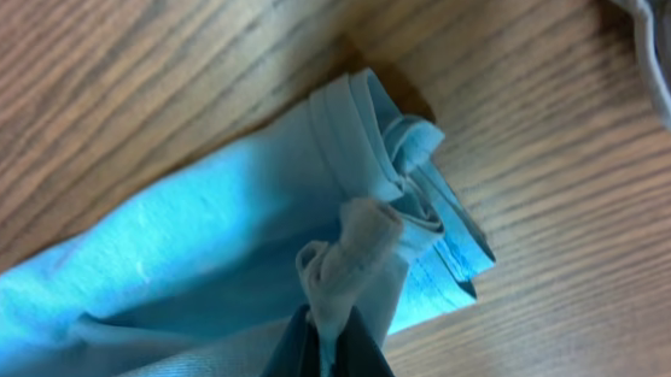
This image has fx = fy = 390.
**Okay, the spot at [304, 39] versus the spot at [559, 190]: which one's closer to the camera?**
The spot at [304, 39]

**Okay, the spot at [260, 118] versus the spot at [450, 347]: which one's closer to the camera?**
The spot at [260, 118]

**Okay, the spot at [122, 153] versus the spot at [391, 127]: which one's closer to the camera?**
The spot at [391, 127]

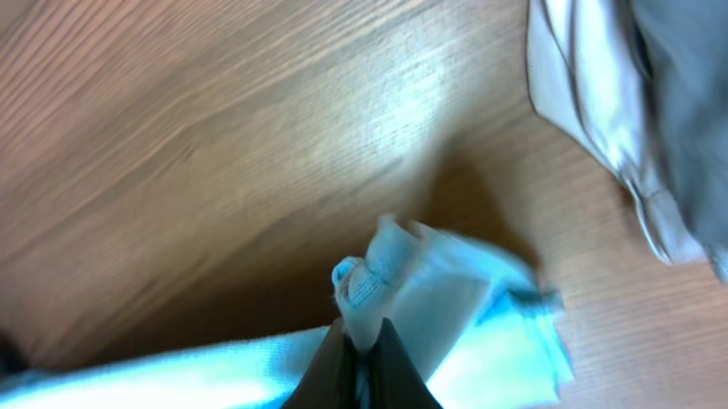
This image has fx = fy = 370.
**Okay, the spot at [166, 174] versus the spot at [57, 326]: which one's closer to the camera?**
The spot at [166, 174]

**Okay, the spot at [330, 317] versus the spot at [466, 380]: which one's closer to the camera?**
The spot at [466, 380]

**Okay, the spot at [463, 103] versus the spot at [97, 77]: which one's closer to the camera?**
The spot at [463, 103]

